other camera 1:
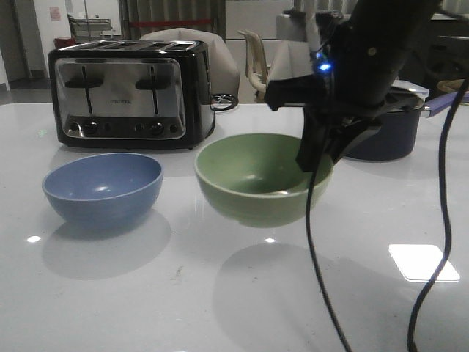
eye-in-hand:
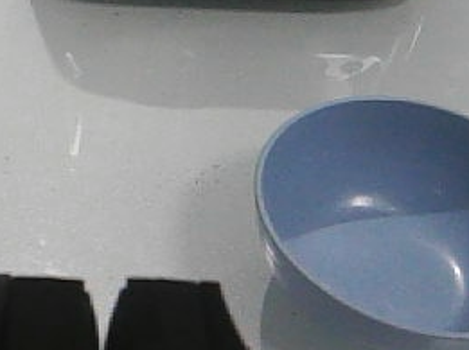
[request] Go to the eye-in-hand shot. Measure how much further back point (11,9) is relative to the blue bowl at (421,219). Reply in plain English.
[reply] Point (11,9) sits 88 millimeters further back.
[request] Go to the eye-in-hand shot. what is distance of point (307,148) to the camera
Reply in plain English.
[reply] Roughly 430 millimeters from the viewpoint.
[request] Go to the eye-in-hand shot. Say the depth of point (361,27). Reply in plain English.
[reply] The depth is 570 millimeters.
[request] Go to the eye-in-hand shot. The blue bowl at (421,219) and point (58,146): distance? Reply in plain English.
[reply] About 187 millimeters apart.
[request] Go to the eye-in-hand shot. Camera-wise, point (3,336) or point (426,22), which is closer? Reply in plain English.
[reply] Point (3,336) is closest.
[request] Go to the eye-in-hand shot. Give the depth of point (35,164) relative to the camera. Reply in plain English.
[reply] 450 millimeters, roughly.
